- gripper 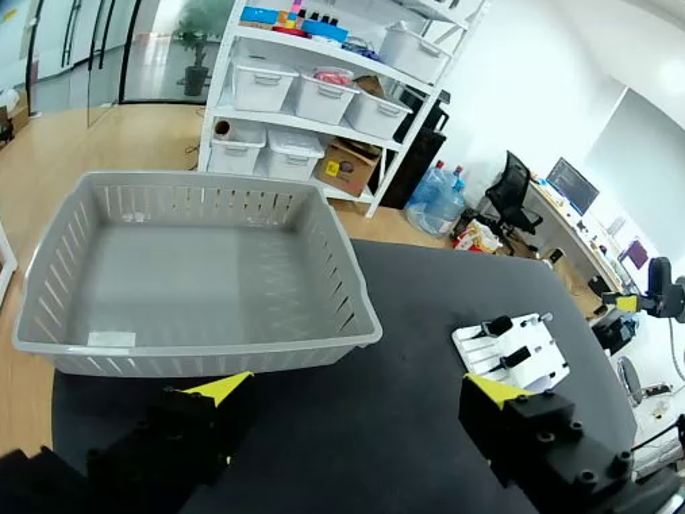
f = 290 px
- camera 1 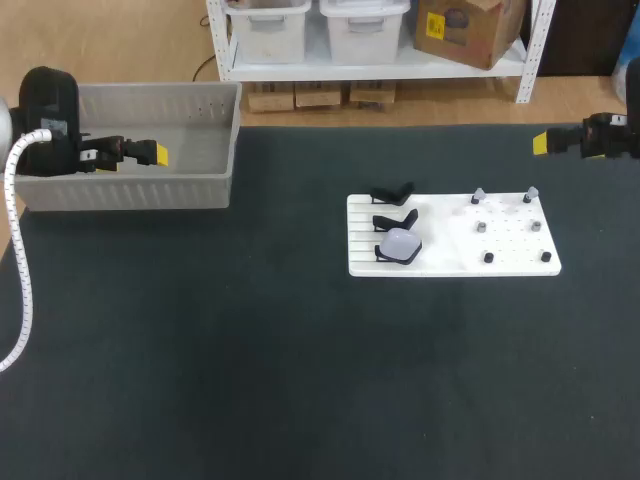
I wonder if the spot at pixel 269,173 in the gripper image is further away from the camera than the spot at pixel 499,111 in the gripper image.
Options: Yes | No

No

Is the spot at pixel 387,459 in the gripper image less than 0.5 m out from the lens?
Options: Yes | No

Yes

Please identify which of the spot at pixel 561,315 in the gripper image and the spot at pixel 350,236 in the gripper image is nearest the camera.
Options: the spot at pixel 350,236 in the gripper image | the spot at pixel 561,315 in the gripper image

the spot at pixel 561,315 in the gripper image

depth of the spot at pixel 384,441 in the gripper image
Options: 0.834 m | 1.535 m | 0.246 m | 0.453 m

0.246 m

